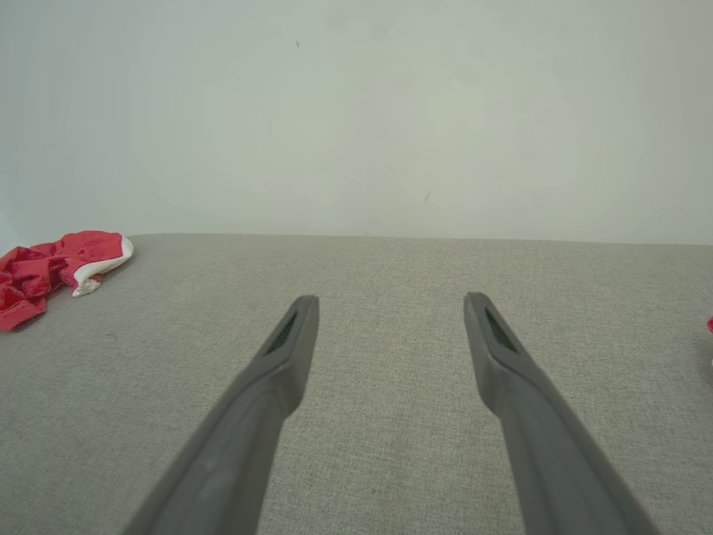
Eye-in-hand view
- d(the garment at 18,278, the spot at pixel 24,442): 25.3 centimetres
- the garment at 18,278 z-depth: 44.1 centimetres
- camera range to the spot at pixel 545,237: 56.0 centimetres
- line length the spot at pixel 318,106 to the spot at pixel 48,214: 77.6 centimetres
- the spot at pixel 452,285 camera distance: 33.0 centimetres
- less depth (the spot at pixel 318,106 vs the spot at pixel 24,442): the spot at pixel 24,442
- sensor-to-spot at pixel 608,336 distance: 24.0 centimetres
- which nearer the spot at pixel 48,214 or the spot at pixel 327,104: the spot at pixel 327,104
